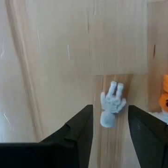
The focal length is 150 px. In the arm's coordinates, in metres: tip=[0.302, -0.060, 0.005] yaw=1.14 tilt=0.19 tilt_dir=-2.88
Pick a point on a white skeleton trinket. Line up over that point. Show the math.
White skeleton trinket: pixel (111, 105)
Spot straight below the gripper: (111, 109)
Gap right in the image ≈ -0.001 m
Gap up in the image ≈ 0.003 m
Image right, in the arm's axes = (cos(yaw), sin(yaw)) = (cos(1.14), sin(1.14)) = (0.418, 0.909)
Image up, in the arm's axes = (-sin(yaw), cos(yaw)) = (-0.909, 0.418)
Move = gap right · image right + gap up · image up = -0.001 · (0.418, 0.909) + 0.003 · (-0.909, 0.418) = (-0.003, 0.000) m
New position = tip + move = (0.302, -0.060) + (-0.003, 0.000) = (0.299, -0.060) m
Distance to move = √((-0.003)² + 0.000²) = 0.003 m
Lined up to begin with (within 0.02 m)? 0.003 < 0.02, so yes
